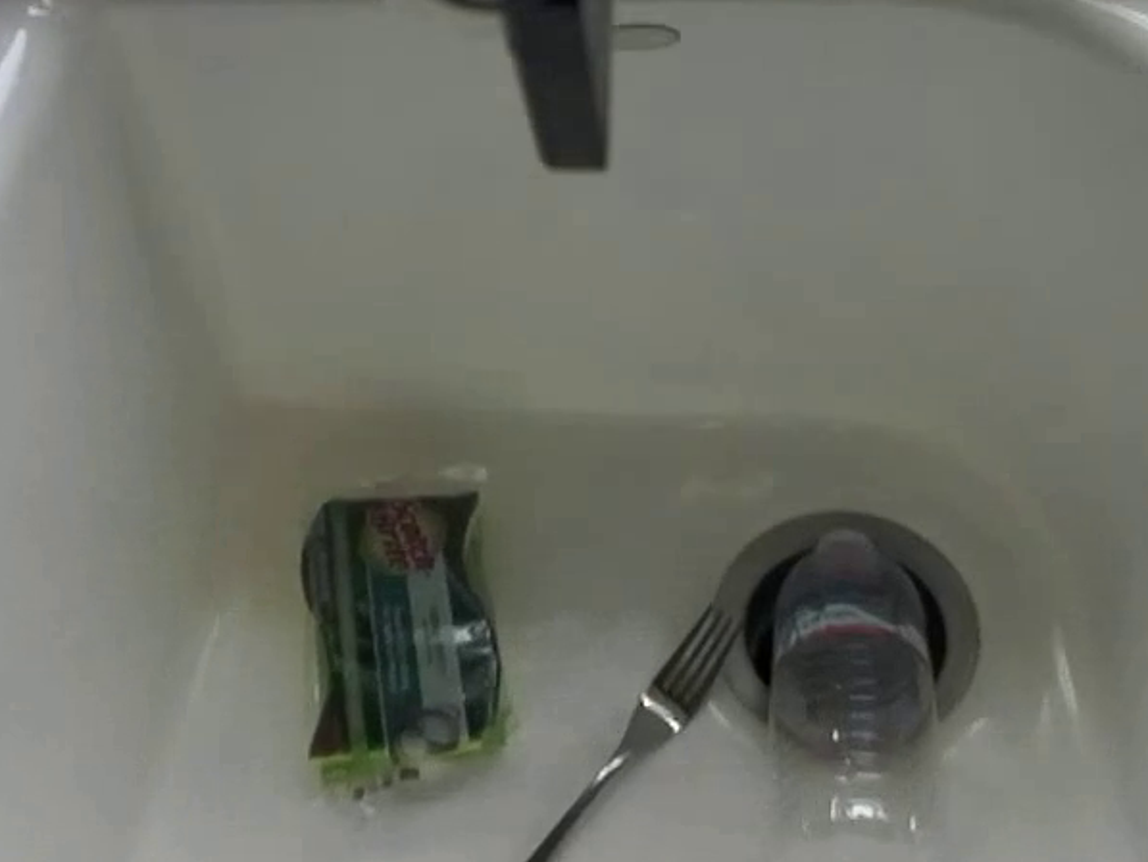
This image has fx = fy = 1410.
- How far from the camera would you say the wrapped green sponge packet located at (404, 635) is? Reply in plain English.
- The z-distance from the camera to the wrapped green sponge packet located at (404, 635) is 39.4 centimeters.
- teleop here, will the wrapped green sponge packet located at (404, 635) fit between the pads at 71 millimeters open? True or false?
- True.
